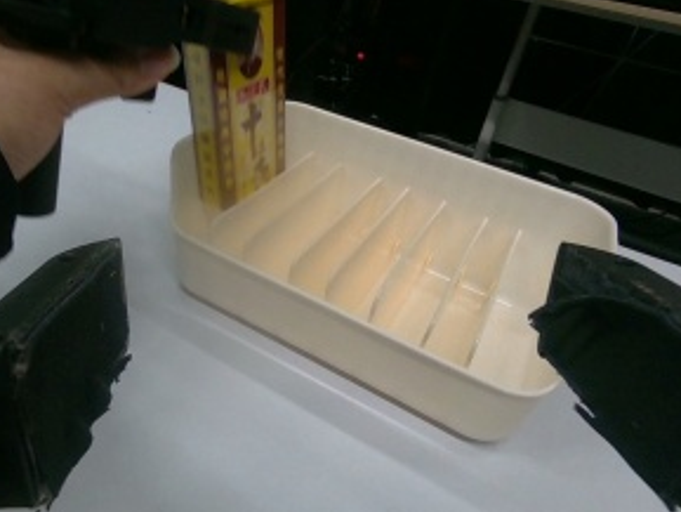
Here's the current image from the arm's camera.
Please compute the straight-line distance between the point at x=258, y=343 and the cream plastic tray at x=491, y=407. It's about 5.1in.
I want to know how far the cream plastic tray at x=491, y=407 is from the camera. Roughly 9.8in.
What's the distance from my viewpoint to the point at x=637, y=128? I'd estimate 67.5in.
If I'm looking through this camera, how far away is the point at x=184, y=447? It's 9.3in away.
is the point at x=364, y=494 further away than 20in from cam no
